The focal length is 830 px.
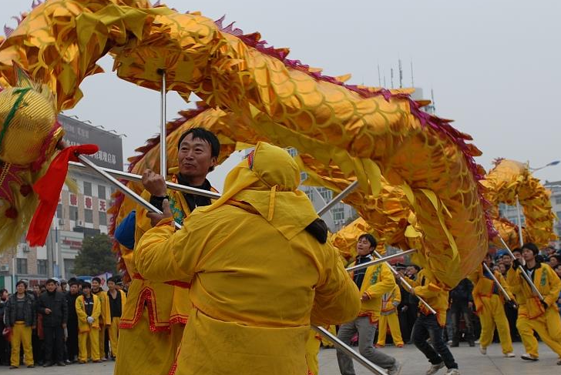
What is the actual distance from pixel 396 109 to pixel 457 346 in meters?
11.0

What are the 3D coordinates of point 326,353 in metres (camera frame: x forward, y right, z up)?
(14.54, 0.81, -2.92)

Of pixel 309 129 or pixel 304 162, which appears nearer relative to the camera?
pixel 309 129

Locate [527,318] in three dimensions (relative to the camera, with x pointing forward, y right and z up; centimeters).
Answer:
(1032, 303, -161)

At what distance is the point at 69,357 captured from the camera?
14.5m

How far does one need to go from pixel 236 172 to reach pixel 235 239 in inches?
11.9

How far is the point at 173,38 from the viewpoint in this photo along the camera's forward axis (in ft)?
13.6

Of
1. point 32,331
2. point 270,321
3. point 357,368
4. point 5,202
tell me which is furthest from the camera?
point 32,331

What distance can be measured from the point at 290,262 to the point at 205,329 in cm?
36

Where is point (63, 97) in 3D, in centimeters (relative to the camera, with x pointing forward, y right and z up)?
(382, -101, 42)

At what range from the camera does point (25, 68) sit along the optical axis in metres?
3.67

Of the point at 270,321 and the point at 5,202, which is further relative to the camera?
the point at 5,202

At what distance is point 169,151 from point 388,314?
32.9 ft

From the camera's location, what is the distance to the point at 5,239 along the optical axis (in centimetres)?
353

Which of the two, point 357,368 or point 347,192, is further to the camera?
point 357,368

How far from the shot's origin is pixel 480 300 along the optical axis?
491 inches

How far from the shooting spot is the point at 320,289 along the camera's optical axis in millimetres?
2979

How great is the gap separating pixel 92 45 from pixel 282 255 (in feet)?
5.80

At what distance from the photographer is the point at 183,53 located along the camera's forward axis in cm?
416

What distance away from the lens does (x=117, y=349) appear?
3.70 meters

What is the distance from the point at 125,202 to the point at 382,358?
4219mm

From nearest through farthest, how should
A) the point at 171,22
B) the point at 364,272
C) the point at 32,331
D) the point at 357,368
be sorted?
1. the point at 171,22
2. the point at 364,272
3. the point at 357,368
4. the point at 32,331

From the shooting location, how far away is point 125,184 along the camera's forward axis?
4360mm
